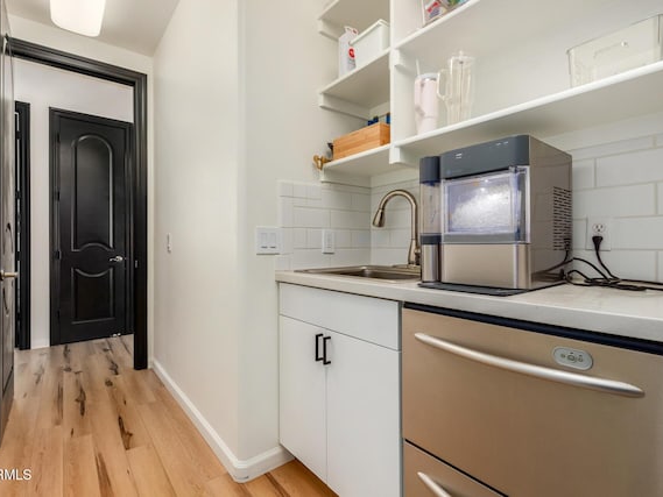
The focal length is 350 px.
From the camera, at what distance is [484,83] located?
4.67 ft

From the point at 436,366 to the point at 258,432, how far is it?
997mm

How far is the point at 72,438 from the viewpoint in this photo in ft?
5.82

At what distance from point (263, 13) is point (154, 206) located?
5.96 ft

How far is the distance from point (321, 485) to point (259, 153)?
145cm

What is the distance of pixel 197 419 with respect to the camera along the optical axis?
74.8 inches

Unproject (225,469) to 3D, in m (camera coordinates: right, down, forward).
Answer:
(-0.48, 0.99, 1.56)

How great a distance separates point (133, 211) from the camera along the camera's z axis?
9.31ft

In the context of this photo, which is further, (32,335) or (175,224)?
(32,335)

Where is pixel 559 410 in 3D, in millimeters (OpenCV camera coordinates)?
(456, 324, 718)

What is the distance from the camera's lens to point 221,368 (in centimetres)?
166

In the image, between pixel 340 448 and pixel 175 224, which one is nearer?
pixel 340 448

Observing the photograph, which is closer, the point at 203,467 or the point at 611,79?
the point at 611,79

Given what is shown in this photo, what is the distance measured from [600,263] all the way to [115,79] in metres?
3.29

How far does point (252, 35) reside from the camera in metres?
1.54

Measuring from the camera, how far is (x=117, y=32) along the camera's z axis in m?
2.52

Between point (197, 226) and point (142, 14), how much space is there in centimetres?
160

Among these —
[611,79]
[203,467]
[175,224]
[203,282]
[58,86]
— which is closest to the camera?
[611,79]

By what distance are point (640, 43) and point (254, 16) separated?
1.38 m

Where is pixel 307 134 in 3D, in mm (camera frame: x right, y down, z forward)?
(-122, -562, 1727)

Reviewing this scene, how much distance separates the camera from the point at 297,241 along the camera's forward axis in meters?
1.68

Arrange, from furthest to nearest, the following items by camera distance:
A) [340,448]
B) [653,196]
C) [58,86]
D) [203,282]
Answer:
[58,86] > [203,282] > [340,448] > [653,196]

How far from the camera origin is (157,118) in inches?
107
